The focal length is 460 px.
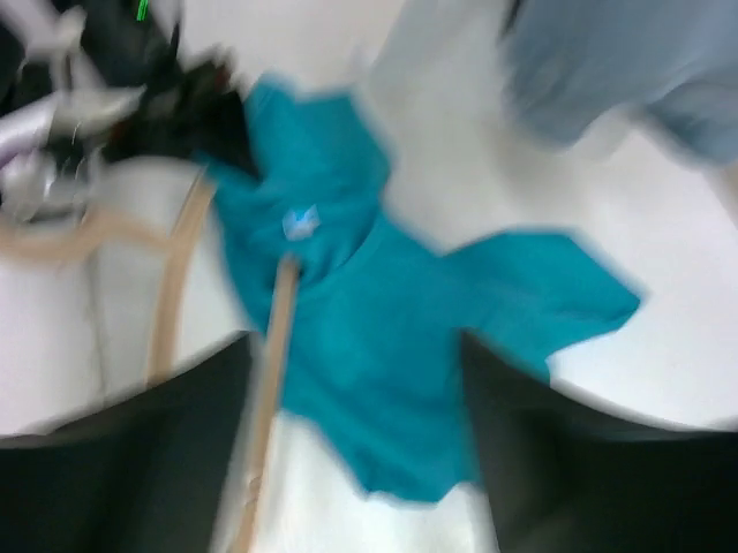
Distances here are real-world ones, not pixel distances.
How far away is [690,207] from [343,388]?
46.2 centimetres

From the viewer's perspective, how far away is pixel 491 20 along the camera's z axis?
432mm

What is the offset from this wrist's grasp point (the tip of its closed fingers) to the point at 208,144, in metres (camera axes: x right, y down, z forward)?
(-0.109, -0.114, 0.168)

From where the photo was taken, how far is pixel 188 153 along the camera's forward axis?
0.996 feet

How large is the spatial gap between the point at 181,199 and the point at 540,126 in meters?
0.339

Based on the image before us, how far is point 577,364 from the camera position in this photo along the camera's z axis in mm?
443

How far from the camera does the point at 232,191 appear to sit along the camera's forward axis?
0.366 m

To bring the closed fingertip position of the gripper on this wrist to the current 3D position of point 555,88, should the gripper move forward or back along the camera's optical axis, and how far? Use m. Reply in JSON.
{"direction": "forward", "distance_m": 0.092}

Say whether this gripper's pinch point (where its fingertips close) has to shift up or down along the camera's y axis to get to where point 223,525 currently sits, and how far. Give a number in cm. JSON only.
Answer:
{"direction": "down", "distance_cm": 3.9}

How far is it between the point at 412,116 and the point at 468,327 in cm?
25.9

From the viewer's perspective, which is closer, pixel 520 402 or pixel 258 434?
pixel 520 402

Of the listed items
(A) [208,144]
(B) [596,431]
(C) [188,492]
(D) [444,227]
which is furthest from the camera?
(D) [444,227]

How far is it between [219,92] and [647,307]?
1.500 feet

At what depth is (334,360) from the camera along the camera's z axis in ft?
1.279

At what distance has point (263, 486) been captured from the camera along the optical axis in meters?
0.368

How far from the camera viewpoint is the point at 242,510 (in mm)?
359

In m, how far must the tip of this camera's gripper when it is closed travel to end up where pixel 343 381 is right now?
0.250

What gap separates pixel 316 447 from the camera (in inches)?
15.12

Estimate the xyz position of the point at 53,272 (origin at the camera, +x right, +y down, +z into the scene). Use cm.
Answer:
(-28.5, -0.7, 40.4)

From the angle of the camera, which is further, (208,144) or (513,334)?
(513,334)

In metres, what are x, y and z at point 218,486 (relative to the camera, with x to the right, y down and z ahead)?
(-0.035, 0.047, 0.103)

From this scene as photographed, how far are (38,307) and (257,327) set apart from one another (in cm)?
19.0

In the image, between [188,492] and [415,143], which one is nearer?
[188,492]

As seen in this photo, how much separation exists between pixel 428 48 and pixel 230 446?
452 millimetres

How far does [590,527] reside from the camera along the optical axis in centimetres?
5.7

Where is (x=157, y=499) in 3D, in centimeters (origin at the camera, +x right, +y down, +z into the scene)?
(-3.5, 3.6, 7.4)

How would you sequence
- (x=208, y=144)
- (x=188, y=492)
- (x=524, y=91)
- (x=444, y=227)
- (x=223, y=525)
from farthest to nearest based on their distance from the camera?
(x=444, y=227) → (x=208, y=144) → (x=524, y=91) → (x=223, y=525) → (x=188, y=492)
